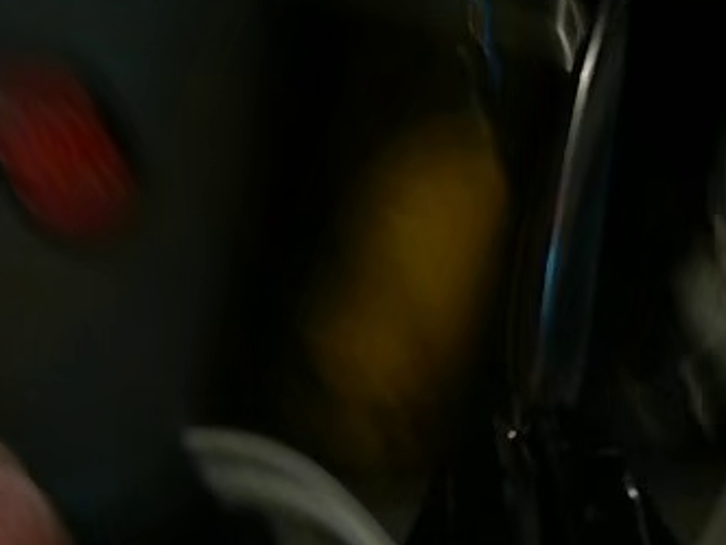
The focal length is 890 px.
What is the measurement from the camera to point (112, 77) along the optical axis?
0.265 m

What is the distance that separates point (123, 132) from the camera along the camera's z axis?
0.275m

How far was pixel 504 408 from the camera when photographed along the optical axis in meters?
0.110

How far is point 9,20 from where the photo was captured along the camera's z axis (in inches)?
9.76

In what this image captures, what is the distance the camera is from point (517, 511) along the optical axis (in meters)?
0.089

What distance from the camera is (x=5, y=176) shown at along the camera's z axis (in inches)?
10.55

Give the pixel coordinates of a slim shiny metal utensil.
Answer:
[565, 187]
